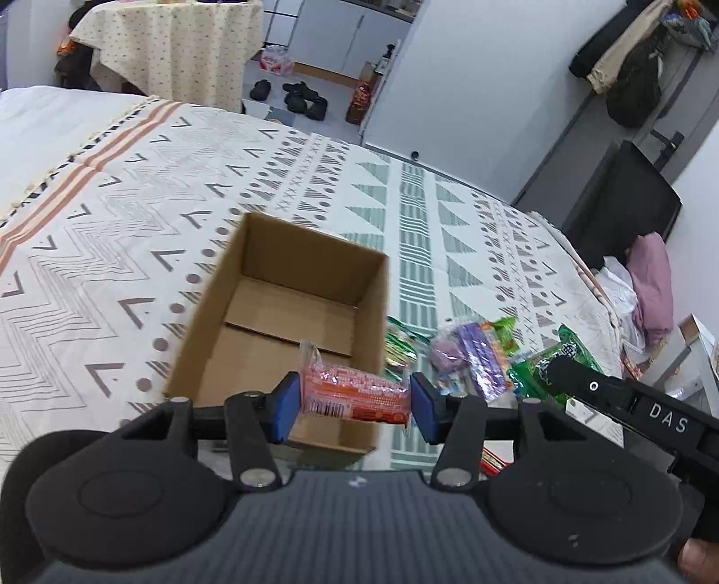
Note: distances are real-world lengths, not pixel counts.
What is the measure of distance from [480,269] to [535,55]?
1.342m

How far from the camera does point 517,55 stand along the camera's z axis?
109.2cm

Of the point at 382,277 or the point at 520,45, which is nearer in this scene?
the point at 382,277

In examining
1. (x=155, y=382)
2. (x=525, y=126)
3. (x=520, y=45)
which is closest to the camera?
(x=155, y=382)

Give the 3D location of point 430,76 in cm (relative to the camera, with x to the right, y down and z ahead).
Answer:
(34.4, -103.8, 127.8)

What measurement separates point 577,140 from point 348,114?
1.277 metres

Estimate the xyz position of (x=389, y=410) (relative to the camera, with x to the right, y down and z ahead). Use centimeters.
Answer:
(1.5, 4.8, 13.9)

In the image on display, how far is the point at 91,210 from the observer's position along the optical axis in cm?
35.7

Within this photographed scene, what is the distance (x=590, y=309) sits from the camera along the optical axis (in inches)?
21.64

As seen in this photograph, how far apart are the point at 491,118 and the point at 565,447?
171.8 cm

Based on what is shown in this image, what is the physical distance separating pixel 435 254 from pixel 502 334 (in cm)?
17.1

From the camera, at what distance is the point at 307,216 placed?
1.584ft

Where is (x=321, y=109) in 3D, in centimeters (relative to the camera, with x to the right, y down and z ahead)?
(-19.9, -108.5, 168.7)

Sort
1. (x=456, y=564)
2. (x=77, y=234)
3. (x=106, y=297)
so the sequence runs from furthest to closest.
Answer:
(x=77, y=234) > (x=106, y=297) > (x=456, y=564)

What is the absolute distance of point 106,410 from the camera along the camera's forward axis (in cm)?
23.2

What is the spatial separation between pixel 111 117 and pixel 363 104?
1.507 m

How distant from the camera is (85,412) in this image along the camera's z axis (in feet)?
0.726

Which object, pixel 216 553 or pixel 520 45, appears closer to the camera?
pixel 216 553

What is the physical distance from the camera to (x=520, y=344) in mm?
471

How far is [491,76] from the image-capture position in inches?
47.64

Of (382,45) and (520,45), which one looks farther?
(382,45)

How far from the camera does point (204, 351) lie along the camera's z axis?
0.278 metres

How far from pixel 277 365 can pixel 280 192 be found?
0.306m
